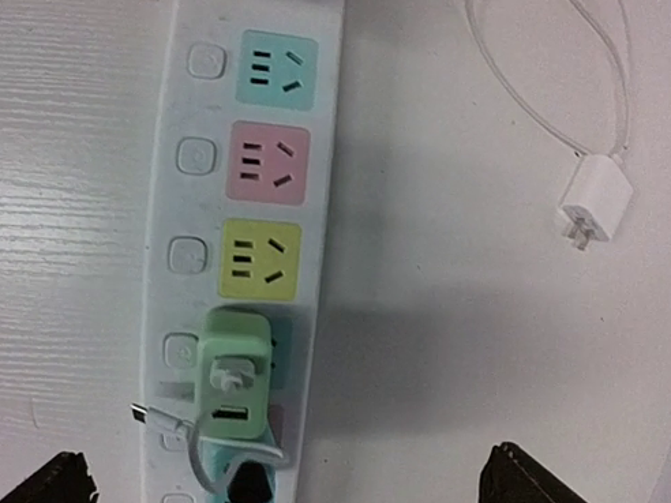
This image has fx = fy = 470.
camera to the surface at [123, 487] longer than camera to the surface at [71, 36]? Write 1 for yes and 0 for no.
1
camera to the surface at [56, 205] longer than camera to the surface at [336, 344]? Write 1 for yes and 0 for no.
0
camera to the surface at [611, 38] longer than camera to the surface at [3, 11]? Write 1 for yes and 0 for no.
1
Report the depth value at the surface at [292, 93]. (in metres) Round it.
around 0.20 metres
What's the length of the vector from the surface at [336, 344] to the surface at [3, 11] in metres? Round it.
around 0.25 metres
